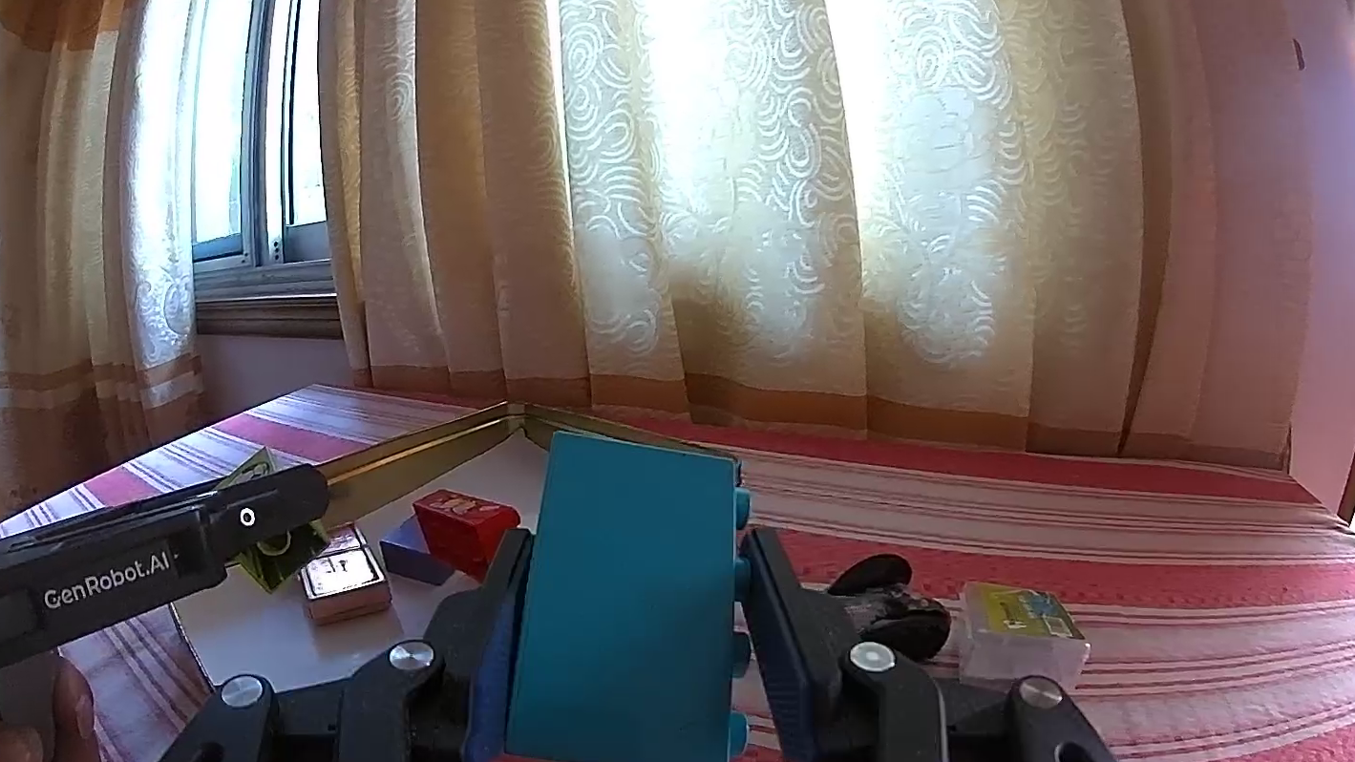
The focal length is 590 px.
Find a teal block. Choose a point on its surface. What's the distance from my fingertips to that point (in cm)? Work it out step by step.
Where the fingertips would meet: at (641, 554), depth ~ 12.9 cm
Teal block: at (621, 676), depth ~ 9.1 cm
Forward = object depth - fingertip depth = 9.1 - 12.9 = -3.8 cm
Right of the fingertips ~ -0.4 cm
Down from the fingertips ~ 1.1 cm
Straight-line distance = sqrt(forward**2 + right**2 + down**2) = sqrt((-3.8)**2 + (-0.4)**2 + 1.1**2) = 4.0 cm
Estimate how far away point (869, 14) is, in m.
0.380
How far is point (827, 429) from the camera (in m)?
0.496
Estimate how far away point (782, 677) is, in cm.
8.1
